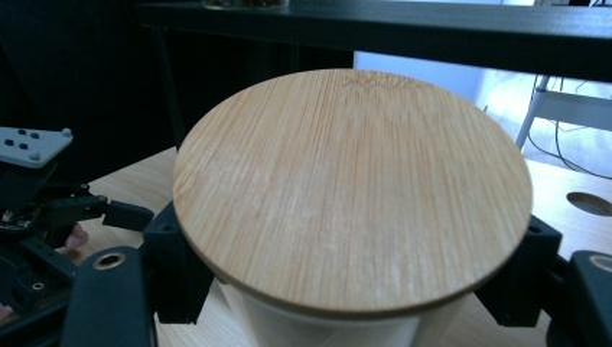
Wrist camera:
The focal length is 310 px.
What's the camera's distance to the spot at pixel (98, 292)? 2.5 inches
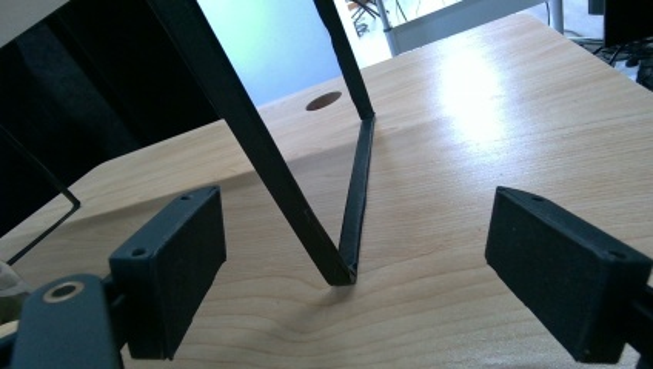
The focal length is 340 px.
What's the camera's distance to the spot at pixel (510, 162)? 7.7 inches
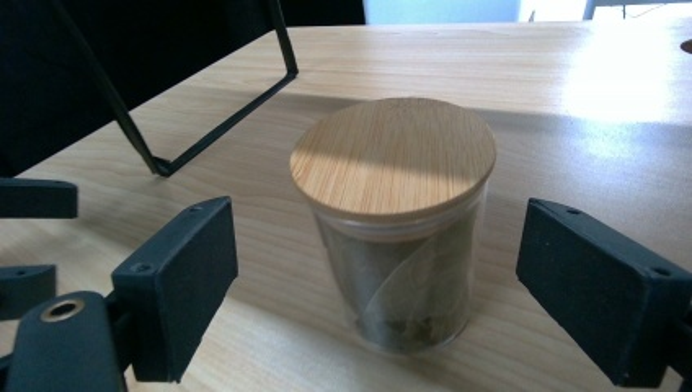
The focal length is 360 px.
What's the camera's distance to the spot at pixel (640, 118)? 9.7 inches
